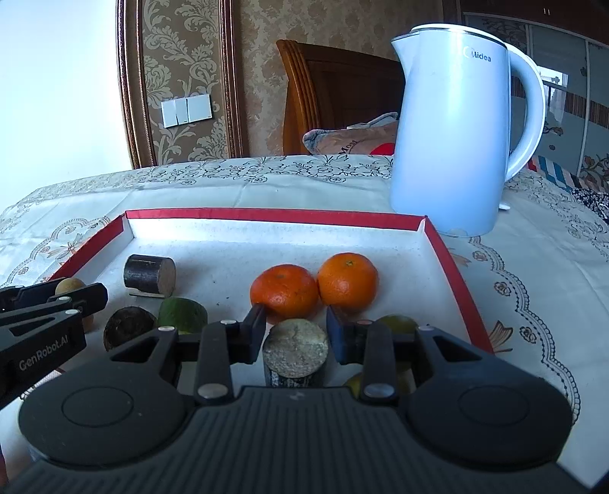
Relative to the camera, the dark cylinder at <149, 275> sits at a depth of 19.1 centimeters.
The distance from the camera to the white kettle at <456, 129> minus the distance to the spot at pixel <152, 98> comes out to -48.8 centimeters.
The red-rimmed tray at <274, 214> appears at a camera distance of 26.2 centimeters.
